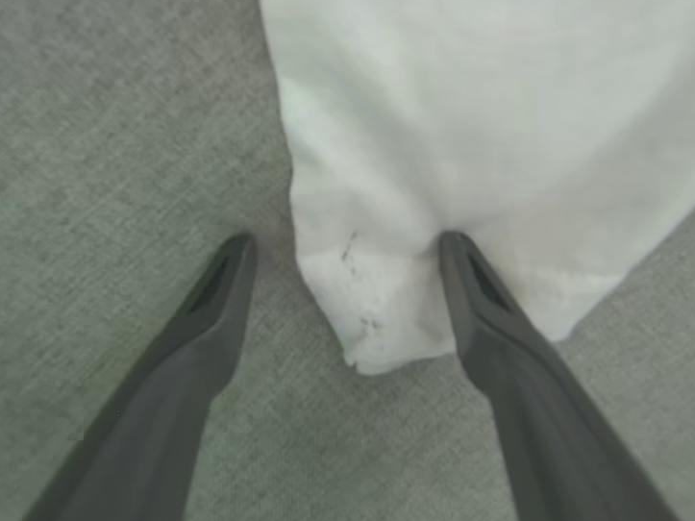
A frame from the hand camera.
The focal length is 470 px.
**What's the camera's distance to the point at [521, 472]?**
2.7 inches.

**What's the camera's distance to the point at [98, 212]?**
3.1 inches.

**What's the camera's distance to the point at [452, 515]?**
4.9 inches.

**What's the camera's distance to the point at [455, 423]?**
4.3 inches.

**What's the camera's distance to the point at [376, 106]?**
3.1 inches.

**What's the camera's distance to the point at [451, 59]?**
3.1 inches.

